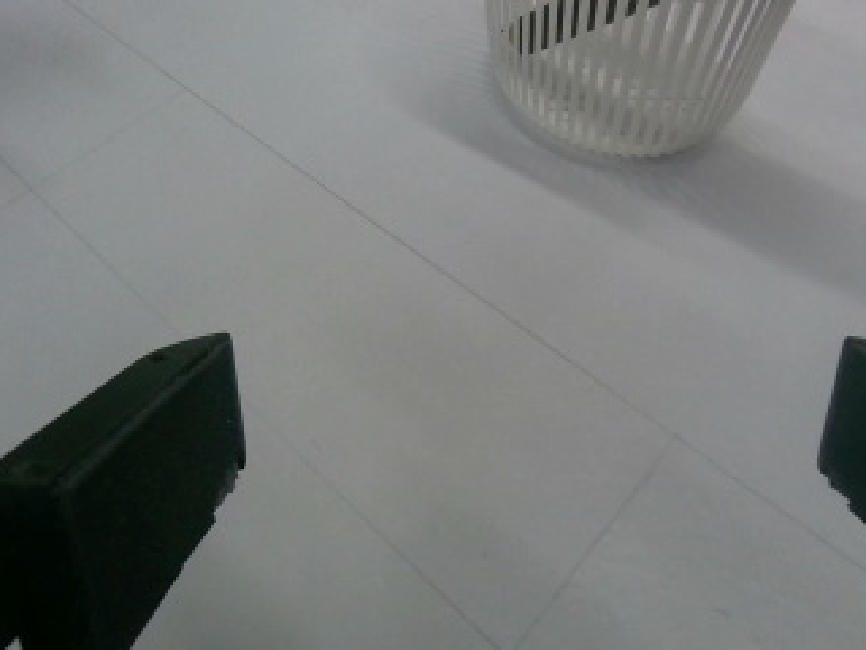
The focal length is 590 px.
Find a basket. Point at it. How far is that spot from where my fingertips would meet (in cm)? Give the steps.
Where the fingertips would meet: pixel (521, 358), depth ≈ 11.2 cm
Basket: pixel (640, 69), depth ≈ 22.5 cm
Ahead = object depth - fingertip depth = 22.5 - 11.2 = 11.3 cm
Right of the fingertips ≈ 5.4 cm
Down from the fingertips ≈ -10.4 cm
Straight-line distance = √(ahead² + right² + down²) = √(11.3² + 5.4² + (-10.4)²) = 16.3 cm
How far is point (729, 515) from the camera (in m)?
0.194
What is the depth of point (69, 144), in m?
0.300
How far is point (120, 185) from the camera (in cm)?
28.4
